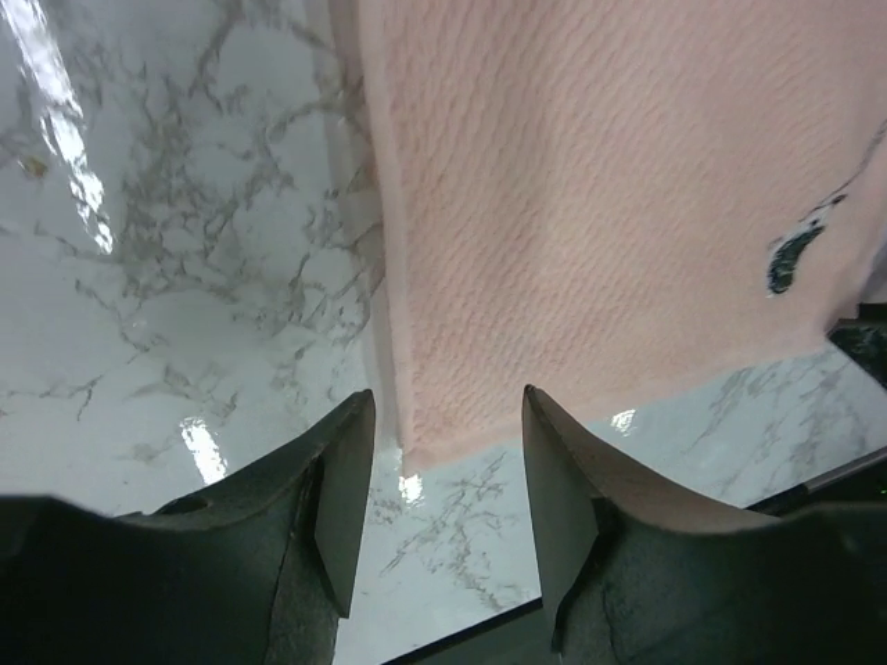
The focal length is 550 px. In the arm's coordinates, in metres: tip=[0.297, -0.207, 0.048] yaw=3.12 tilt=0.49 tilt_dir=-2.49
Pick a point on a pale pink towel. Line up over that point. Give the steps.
Pale pink towel: at (602, 169)
Going straight down, the gripper lands at: (398, 327)
Error right in the picture ≈ 0.072 m
Error up in the picture ≈ 0.045 m
Picture right, in the arm's axes = (cos(yaw), sin(yaw)) = (cos(3.12), sin(3.12)) = (-1.000, 0.022)
Picture up, in the arm's axes = (-sin(yaw), cos(yaw)) = (-0.022, -1.000)
Move = error right × picture right + error up × picture up = 0.072 × (-1.000, 0.022) + 0.045 × (-0.022, -1.000) = (-0.073, -0.043) m
New position = tip + move = (0.297, -0.207) + (-0.073, -0.043) = (0.224, -0.250) m
Length of the move = √((-0.073)² + (-0.043)²) = 0.085 m
Lined up to begin with (within 0.02 m)? 0.085 ≥ 0.02, so no
